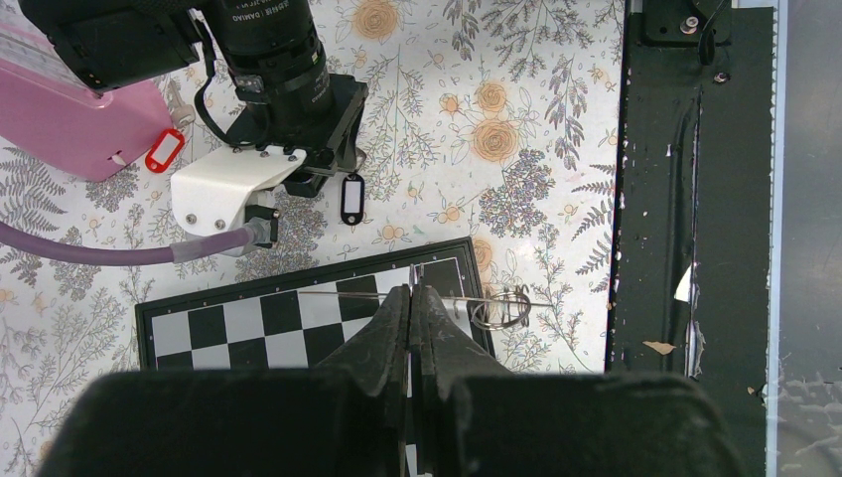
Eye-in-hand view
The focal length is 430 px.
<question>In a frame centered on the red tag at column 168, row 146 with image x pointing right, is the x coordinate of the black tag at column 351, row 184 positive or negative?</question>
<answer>positive</answer>
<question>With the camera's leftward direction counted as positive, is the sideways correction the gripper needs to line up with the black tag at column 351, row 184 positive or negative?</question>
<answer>positive</answer>
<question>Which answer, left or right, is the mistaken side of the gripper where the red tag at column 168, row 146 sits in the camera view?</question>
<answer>right</answer>
